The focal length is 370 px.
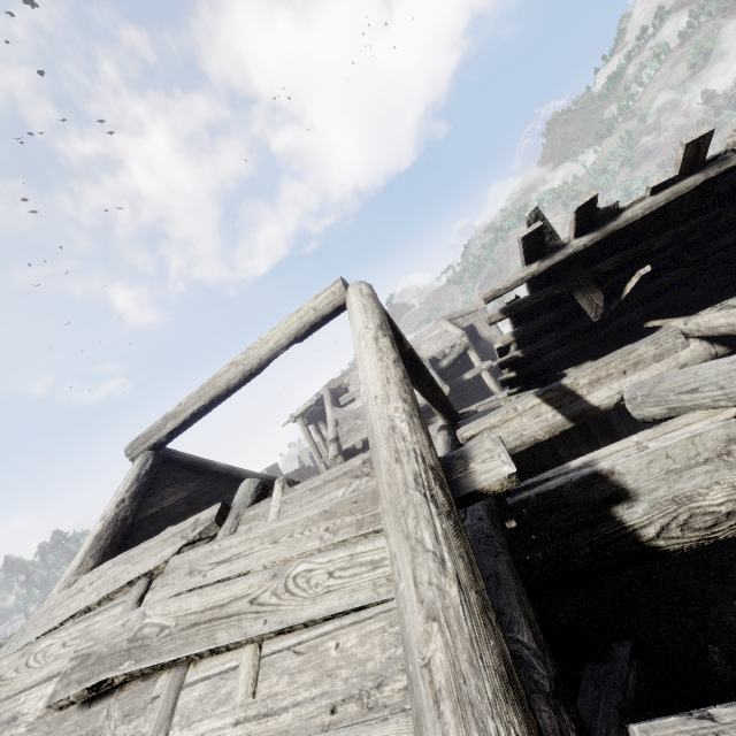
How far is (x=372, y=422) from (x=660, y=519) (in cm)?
247

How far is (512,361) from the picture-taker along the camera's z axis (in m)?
7.71

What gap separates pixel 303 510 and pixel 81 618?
247cm

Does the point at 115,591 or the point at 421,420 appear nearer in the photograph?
the point at 421,420

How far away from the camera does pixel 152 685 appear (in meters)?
2.40

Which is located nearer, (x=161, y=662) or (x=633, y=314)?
(x=161, y=662)

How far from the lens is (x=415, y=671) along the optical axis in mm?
1444

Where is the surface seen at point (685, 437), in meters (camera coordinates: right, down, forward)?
(2.59, 0.57, 3.00)

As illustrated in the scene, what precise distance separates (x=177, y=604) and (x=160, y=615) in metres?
0.13

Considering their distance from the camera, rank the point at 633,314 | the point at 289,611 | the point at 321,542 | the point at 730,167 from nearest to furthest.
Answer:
1. the point at 289,611
2. the point at 321,542
3. the point at 730,167
4. the point at 633,314

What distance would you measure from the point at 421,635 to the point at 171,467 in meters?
6.59

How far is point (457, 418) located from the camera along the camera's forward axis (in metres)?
9.13

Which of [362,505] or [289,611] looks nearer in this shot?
[289,611]

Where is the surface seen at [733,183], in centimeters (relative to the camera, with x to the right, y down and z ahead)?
(555, -281, 559)

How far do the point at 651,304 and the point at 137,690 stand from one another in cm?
973

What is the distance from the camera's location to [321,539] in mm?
2568

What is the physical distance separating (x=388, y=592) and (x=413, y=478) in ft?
2.04

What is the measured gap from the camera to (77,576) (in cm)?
446

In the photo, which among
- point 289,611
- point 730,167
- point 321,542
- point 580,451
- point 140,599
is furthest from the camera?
point 580,451

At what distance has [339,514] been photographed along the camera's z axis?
273 cm

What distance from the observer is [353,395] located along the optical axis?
1742cm

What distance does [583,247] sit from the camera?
5.73 m

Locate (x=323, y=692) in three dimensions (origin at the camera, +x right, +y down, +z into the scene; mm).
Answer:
(-220, 1617, 1832)
